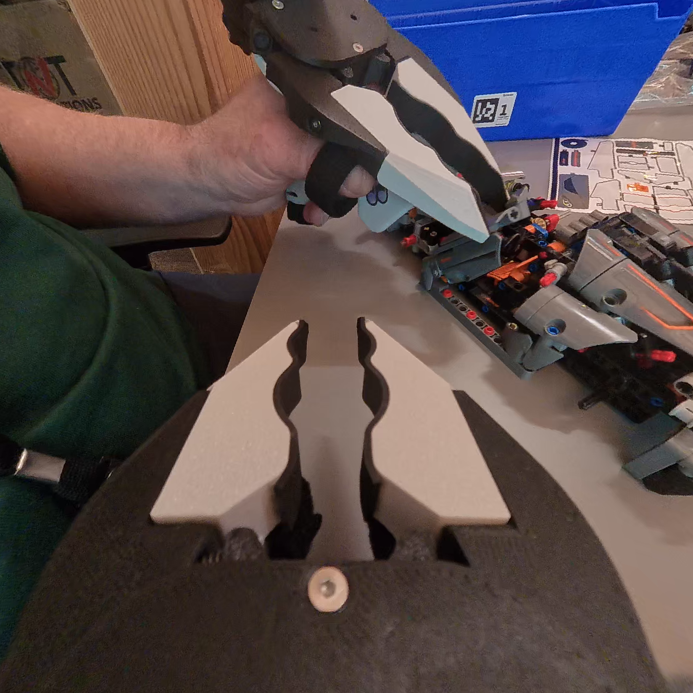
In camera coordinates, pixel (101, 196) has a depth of 26.1 centimetres.
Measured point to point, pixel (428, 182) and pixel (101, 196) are 25.4 centimetres apart.
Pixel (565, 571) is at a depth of 5.6 centimetres.
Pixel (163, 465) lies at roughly 7.0 centimetres from the camera.
